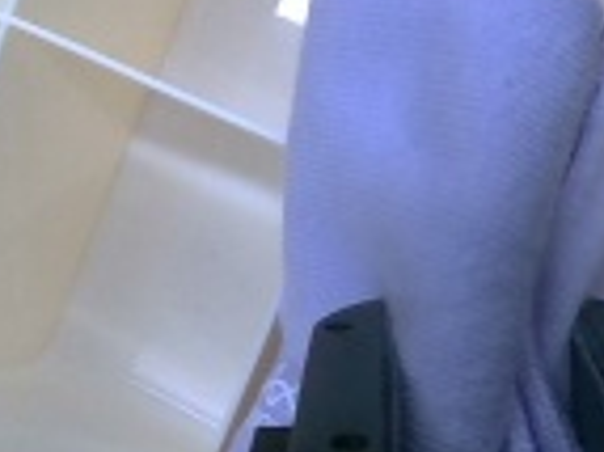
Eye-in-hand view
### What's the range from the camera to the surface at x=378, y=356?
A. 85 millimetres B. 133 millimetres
A

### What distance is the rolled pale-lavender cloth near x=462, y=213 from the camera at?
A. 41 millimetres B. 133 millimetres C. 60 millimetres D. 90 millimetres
D

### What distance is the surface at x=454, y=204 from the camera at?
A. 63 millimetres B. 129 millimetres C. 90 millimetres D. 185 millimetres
C

